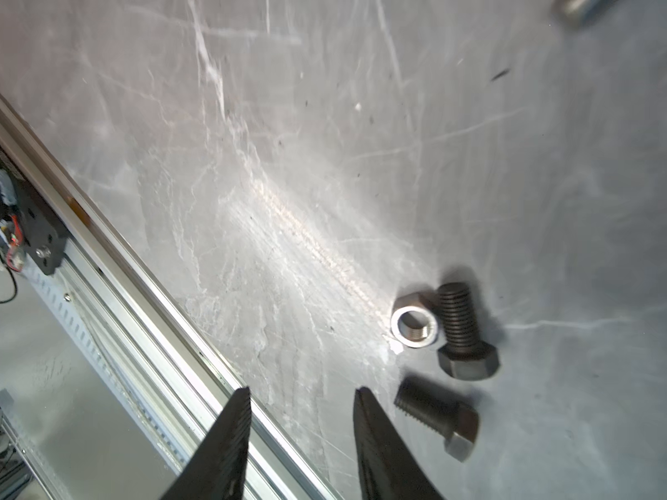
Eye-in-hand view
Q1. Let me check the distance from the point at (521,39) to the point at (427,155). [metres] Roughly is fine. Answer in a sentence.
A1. The segment joining the point at (521,39) and the point at (427,155) has a length of 0.05m.

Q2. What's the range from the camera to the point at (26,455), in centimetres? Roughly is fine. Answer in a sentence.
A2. The estimated depth of the point at (26,455) from the camera is 47cm.

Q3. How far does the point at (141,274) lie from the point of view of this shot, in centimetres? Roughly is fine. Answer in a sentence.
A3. In this image, the depth of the point at (141,274) is roughly 24cm.

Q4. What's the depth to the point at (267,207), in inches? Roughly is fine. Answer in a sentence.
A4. From where the picture was taken, the point at (267,207) is about 7in away.

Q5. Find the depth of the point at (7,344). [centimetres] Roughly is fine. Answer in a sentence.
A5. In camera coordinates, the point at (7,344) has a depth of 38cm.

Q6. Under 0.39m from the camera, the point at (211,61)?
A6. Yes

